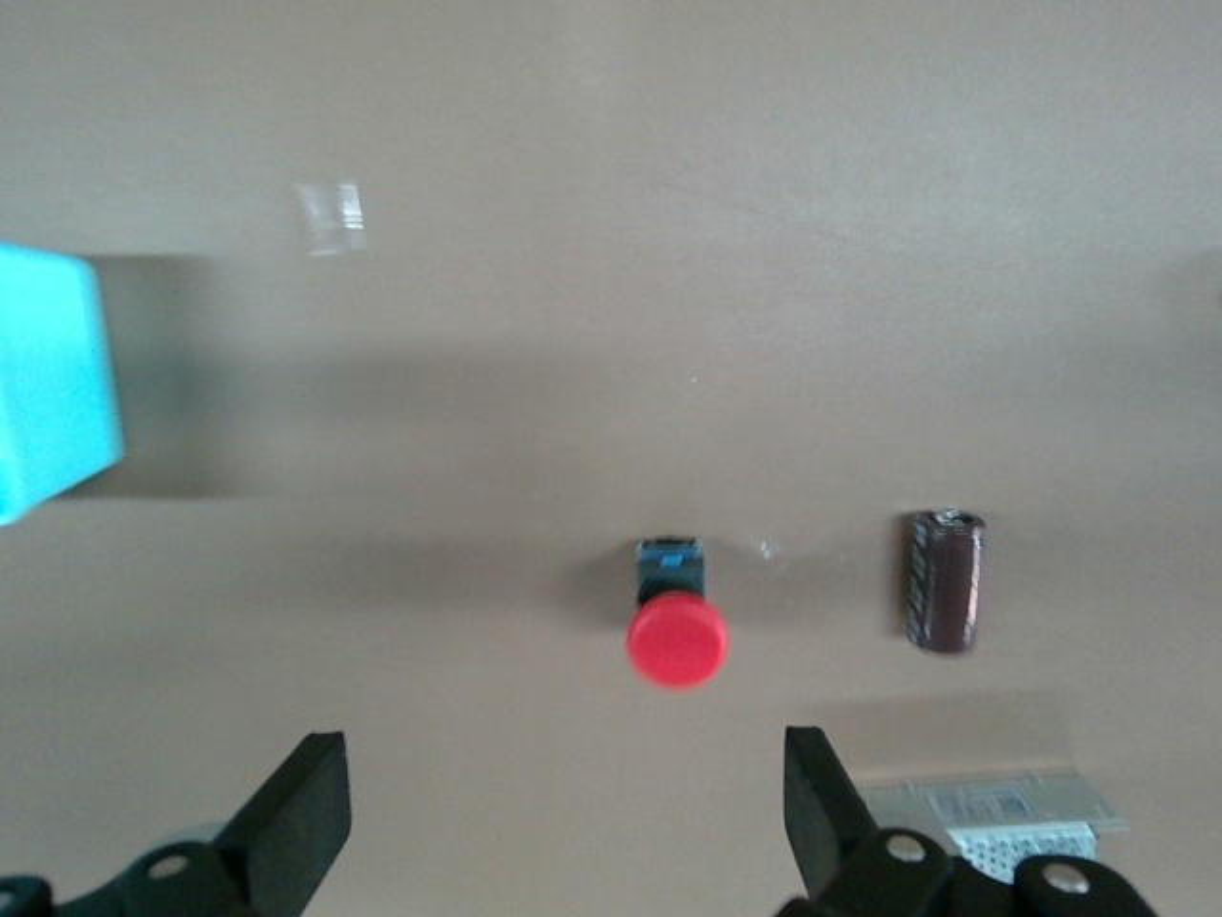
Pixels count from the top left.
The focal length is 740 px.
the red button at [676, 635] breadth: 4 cm.
